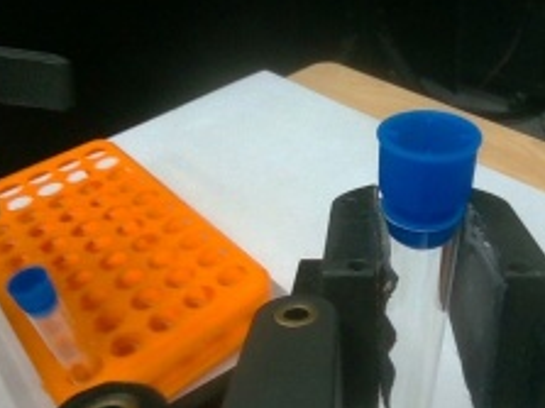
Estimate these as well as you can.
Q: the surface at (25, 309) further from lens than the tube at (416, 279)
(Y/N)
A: Y
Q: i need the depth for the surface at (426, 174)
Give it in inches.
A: That's 2.6 in.
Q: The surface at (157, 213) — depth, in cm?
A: Somewhere near 39.1 cm.
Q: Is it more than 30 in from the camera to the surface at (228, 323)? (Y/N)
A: N
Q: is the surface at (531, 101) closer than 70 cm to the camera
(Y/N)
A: N
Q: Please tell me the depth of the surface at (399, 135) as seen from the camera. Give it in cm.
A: I'd estimate 7.1 cm.
